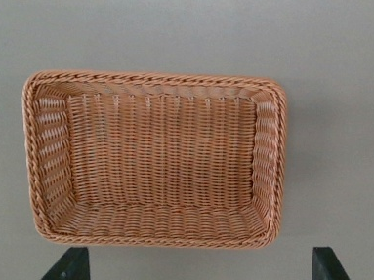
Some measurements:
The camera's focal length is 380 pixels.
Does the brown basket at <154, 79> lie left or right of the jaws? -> Left
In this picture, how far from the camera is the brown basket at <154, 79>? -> Approx. 48.4 cm
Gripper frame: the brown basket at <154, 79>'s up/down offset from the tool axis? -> Up: 7.6 cm
